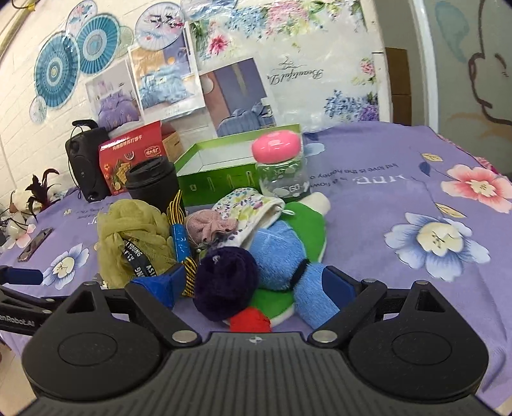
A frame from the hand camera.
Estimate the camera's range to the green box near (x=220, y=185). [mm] 425 mm
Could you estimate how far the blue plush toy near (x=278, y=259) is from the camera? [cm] 20.8 cm
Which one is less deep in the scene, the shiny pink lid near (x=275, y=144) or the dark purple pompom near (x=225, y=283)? the dark purple pompom
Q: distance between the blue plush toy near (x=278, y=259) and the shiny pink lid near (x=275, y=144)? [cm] 14.6 cm
